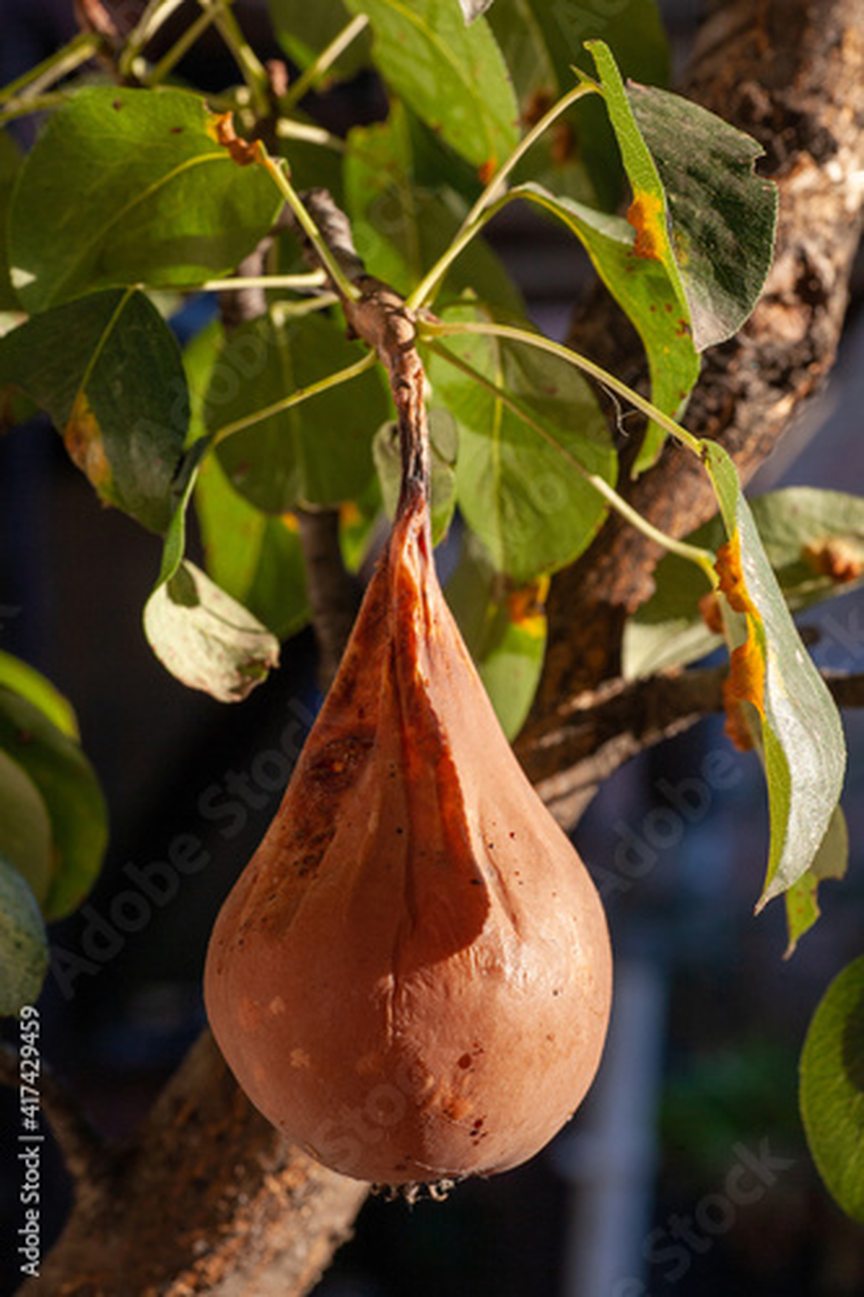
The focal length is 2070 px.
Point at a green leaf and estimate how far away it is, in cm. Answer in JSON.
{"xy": [782, 696], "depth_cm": 27.8}
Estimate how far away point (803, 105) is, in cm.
41.4
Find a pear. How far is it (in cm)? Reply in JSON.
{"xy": [413, 916], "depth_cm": 28.1}
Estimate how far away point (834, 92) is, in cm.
41.5
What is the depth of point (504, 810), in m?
0.291
